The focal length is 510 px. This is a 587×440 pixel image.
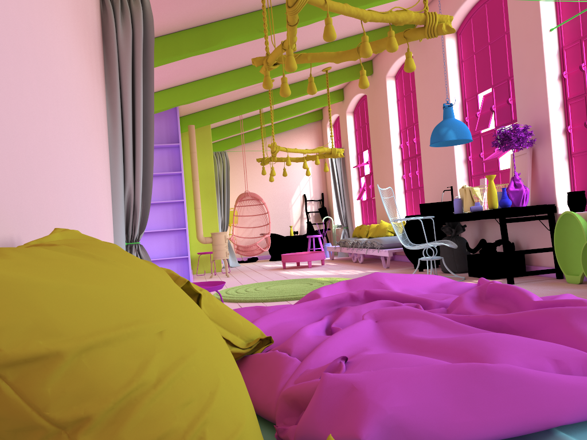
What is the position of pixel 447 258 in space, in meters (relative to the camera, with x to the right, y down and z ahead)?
(2.09, 0.45, 6.89)

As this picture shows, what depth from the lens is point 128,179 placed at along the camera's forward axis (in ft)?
12.7

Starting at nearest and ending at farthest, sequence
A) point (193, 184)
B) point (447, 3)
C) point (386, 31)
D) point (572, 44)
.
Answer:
1. point (572, 44)
2. point (447, 3)
3. point (386, 31)
4. point (193, 184)

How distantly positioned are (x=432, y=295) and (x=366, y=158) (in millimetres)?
10454

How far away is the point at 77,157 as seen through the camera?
2.67m

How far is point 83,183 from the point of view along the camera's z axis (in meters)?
2.80

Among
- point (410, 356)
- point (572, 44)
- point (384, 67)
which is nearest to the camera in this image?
point (410, 356)

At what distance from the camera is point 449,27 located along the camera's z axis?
418cm

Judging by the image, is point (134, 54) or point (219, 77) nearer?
point (134, 54)

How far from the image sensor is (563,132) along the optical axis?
220 inches

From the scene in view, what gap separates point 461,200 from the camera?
659cm

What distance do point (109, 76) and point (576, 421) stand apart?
380cm

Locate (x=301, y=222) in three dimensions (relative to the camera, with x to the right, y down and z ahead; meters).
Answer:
(0.24, -0.11, 14.42)

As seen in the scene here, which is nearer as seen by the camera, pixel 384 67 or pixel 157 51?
pixel 157 51

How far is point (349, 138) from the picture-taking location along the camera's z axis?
40.7 ft

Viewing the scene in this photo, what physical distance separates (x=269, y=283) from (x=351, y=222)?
19.5 feet

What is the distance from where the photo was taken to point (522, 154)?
5.97 metres

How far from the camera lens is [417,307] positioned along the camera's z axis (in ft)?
6.92

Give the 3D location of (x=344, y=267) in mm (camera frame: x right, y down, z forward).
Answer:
(922, 763, 9235)

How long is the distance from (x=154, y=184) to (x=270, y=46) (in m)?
3.03

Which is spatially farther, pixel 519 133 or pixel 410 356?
pixel 519 133

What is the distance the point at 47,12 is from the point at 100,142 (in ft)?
4.15

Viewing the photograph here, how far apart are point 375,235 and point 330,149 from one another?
185 cm
